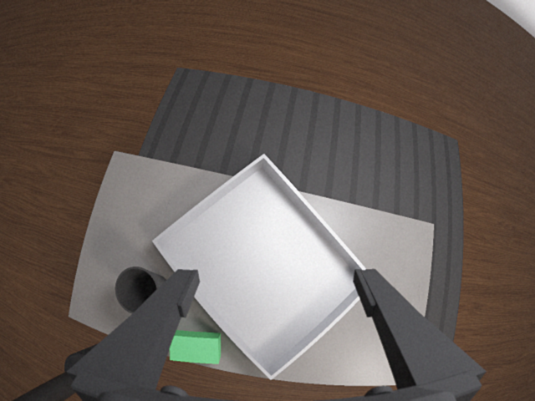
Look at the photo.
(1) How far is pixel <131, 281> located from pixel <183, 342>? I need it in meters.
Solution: 0.127 meters
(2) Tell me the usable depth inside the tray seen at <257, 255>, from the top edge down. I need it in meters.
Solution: 0.044 meters
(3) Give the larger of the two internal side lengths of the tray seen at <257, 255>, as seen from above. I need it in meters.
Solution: 0.283 meters
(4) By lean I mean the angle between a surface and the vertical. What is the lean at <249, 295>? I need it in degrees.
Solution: 90 degrees
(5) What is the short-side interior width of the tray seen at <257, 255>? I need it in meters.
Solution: 0.229 meters
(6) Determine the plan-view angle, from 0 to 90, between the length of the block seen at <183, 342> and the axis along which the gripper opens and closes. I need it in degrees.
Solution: 0 degrees
